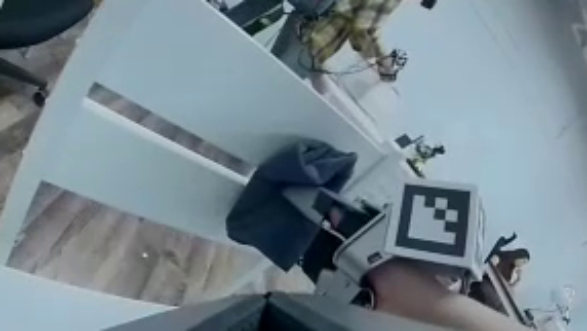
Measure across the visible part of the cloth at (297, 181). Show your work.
Actual size ≈ 13.6 cm
Opposite edges: (256, 249), (321, 142)
Apparent size = √((321 − 256)² + (249 − 142)²) = 125 px
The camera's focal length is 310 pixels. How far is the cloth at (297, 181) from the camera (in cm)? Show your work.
Depth = focal length × actual size / apparent size = 310 × 13.6 / 125 = 33.7 cm
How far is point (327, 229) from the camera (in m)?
0.27
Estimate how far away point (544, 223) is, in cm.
323.8
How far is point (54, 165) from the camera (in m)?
0.26
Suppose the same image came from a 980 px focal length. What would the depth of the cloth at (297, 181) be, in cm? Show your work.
Depth = focal length × actual size / apparent size = 980 × 13.6 / 125 = 106.6 cm
